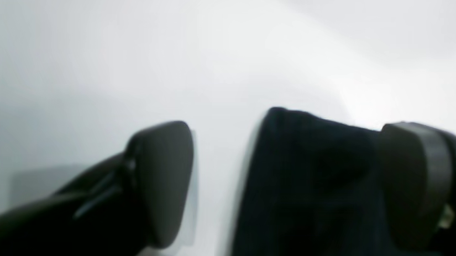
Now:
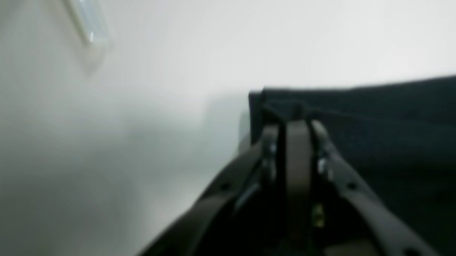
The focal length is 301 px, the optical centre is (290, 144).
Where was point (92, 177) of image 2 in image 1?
out of view
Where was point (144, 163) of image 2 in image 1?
out of view
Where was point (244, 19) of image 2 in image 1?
out of view
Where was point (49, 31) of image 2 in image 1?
out of view
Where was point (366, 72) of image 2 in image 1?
out of view
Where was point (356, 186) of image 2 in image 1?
on the gripper
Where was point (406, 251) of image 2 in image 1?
on the gripper
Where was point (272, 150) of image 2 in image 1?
on the gripper
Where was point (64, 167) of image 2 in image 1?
out of view
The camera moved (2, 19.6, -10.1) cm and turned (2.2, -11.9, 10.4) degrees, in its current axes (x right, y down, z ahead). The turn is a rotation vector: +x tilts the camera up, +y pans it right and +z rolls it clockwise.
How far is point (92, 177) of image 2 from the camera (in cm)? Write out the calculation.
Match in image 1: out of view, so can't triangulate
Estimated depth ≈ 20.6 cm
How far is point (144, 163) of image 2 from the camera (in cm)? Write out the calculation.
Match in image 1: out of view, so can't triangulate
Estimated depth ≈ 20.7 cm
